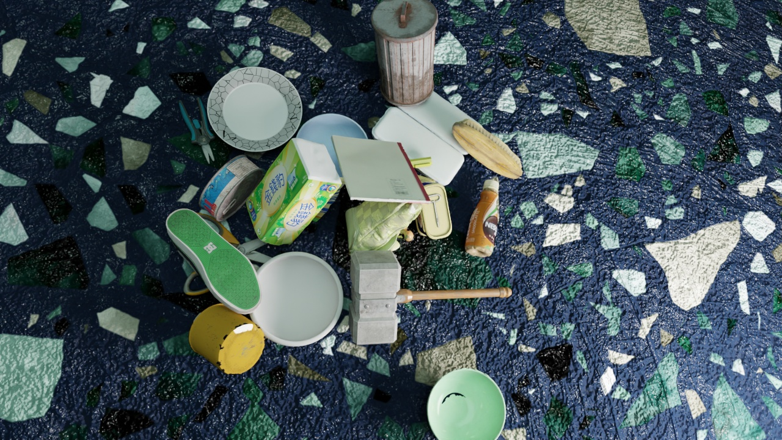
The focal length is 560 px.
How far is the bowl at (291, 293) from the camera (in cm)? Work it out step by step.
Opposite edges: (297, 251), (297, 346)
Physical span across the view ≈ 18.2 cm
Apparent span = 346 − 251 = 95 px
Depth = focal length × physical span ÷ apparent span = 560 × 18.2 ÷ 95 = 107.3 cm
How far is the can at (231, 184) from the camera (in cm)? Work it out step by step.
Opposite edges: (250, 160), (208, 214)
Physical span across the view ≈ 13.0 cm
Apparent span = √((250 − 208)² + (214 − 160)²) = 68 px
Depth = focal length × physical span ÷ apparent span = 560 × 13.0 ÷ 68 = 107.1 cm
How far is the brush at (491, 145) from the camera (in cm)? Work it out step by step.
Opposite edges: (454, 124), (522, 174)
Physical span across the view ≈ 18.6 cm
Apparent span = √((522 − 454)² + (174 − 124)²) = 84 px
Depth = focal length × physical span ÷ apparent span = 560 × 18.6 ÷ 84 = 124.0 cm
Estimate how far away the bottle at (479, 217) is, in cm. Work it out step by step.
Opposite edges: (492, 177), (477, 256)
Physical span across the view ≈ 17.2 cm
Apparent span = √((492 − 477)² + (256 − 177)²) = 80 px
Depth = focal length × physical span ÷ apparent span = 560 × 17.2 ÷ 80 = 120.4 cm
